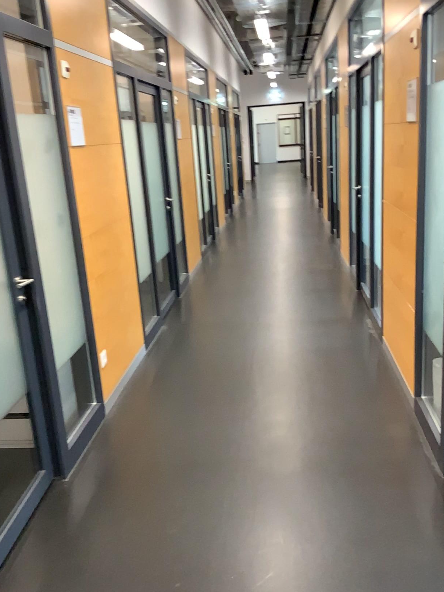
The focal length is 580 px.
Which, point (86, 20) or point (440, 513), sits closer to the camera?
point (440, 513)

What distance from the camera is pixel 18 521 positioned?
8.10 feet

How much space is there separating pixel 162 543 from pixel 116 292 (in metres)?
1.82

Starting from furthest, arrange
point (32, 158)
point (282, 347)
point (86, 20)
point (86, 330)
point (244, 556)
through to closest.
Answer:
1. point (282, 347)
2. point (86, 20)
3. point (86, 330)
4. point (32, 158)
5. point (244, 556)

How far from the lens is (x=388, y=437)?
3021 mm

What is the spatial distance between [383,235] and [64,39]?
2135 millimetres

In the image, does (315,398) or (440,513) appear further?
(315,398)

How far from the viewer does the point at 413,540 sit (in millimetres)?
2268

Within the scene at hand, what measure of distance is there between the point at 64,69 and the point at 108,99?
86 cm

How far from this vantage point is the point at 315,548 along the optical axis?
2266mm

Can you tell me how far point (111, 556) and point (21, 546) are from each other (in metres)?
0.40

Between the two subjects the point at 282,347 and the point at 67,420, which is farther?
the point at 282,347

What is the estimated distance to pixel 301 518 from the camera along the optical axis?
2.44 meters

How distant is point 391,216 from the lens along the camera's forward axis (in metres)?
3.44

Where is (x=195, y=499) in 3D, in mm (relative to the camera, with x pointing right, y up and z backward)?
(-118, -917, -2628)

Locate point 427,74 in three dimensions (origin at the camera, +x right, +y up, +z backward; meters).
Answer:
(0.81, 0.87, -2.26)

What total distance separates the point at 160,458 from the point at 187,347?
1647mm

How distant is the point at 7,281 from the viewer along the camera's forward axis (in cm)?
249

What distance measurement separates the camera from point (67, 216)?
3.10m

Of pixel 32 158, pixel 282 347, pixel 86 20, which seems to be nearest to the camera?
pixel 32 158

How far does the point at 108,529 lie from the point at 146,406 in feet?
3.82

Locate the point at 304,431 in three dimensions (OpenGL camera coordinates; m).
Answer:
(0.45, -0.73, -3.15)

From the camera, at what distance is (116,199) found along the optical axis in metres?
3.97
